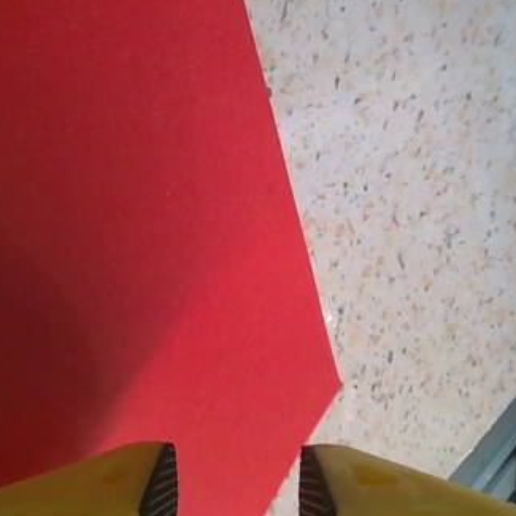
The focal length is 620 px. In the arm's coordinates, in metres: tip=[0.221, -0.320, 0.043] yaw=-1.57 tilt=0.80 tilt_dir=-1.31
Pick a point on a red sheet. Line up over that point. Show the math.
Red sheet: pixel (13, 245)
Spot straight below the gripper: (118, 393)
Offset right in the picture ≈ -0.017 m
Offset up in the picture ≈ 0.033 m
Picture right, in the arm's axes = (cos(yaw), sin(yaw)) = (cos(-1.57), sin(-1.57)) = (0.001, -1.000)
Picture up, in the arm's axes = (-sin(yaw), cos(yaw)) = (1.000, 0.001)
Move = offset right × picture right + offset up × picture up = -0.017 × (0.001, -1.000) + 0.033 × (1.000, 0.001) = (0.033, 0.017) m
Goal = tip + move = (0.221, -0.320) + (0.033, 0.017) = (0.254, -0.303) m
Distance to move = √(0.033² + 0.017²) = 0.037 m
Lined up before moving (within 0.02 m)? 0.037 ≥ 0.02, so no
